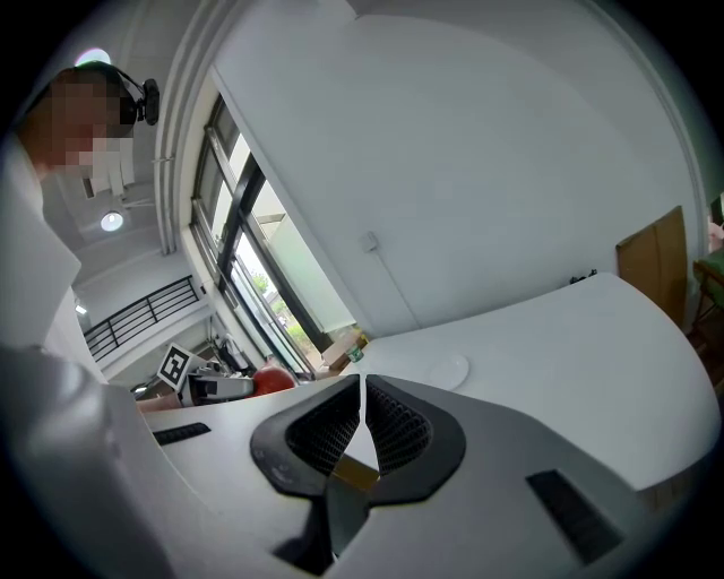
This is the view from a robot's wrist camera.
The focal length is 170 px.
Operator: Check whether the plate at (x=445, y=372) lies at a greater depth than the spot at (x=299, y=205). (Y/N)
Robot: N.
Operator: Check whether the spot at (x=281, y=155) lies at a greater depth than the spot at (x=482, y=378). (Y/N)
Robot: Y.
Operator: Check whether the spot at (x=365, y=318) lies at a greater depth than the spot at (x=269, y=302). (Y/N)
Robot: N.
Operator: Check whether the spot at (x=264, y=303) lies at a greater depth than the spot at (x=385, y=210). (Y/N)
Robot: Y.
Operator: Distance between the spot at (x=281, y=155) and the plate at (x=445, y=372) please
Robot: Estimated: 136.0 cm.
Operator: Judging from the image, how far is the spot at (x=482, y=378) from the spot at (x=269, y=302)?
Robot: Just about 232.4 cm.
